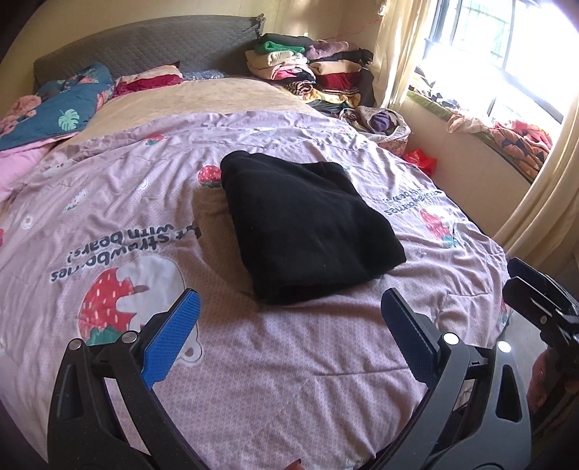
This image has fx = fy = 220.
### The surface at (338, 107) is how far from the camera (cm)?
about 158.7 centimeters

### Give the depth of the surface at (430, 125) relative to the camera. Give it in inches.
about 53.8 inches

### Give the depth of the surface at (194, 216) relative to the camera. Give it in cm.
about 30.6 centimeters

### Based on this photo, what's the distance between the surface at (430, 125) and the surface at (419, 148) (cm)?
about 22.1 centimeters

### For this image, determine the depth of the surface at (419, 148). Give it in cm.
about 151.3 centimeters

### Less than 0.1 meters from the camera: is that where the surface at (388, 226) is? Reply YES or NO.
NO

